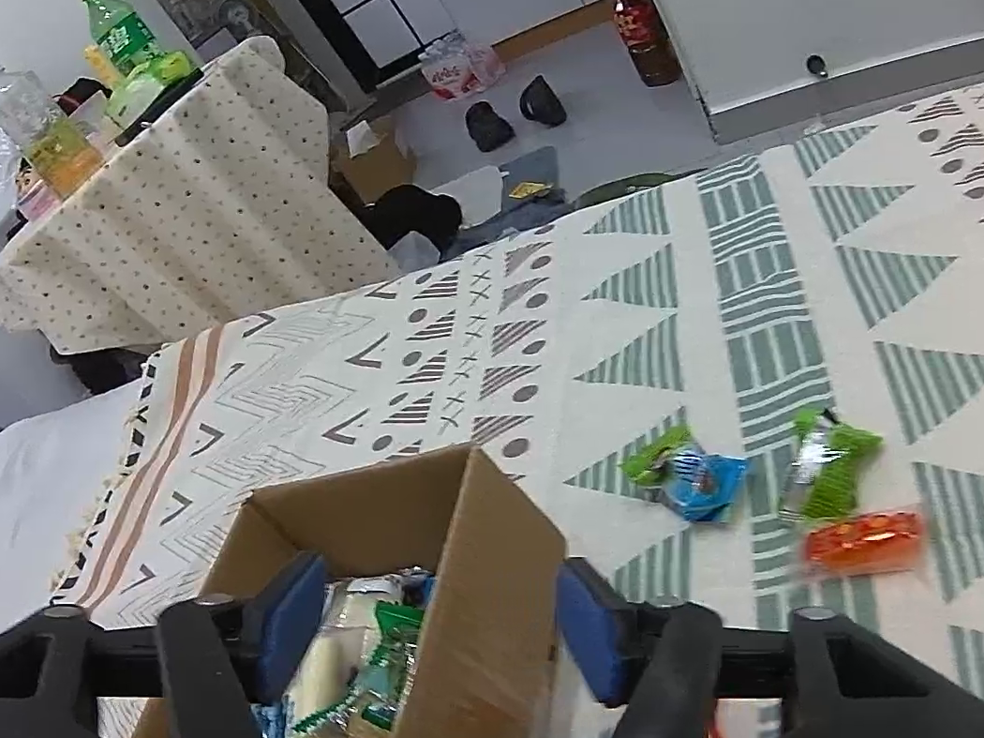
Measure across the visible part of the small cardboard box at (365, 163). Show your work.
Actual size ≈ 18.8 cm
Edge pixels: (344, 175), (399, 145)
Size in pixels = √((399 - 344)² + (175 - 145)²) = 63 px
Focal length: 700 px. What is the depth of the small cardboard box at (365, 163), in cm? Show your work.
Depth = focal length · actual size / size in pixels = 700 · 18.8 / 63 = 208.9 cm
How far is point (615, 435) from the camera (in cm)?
38.6
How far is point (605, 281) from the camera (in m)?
0.489
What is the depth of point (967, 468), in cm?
24.3
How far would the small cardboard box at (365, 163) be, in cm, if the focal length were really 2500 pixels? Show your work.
Depth = focal length · actual size / size in pixels = 2500 · 18.8 / 63 = 746.0 cm
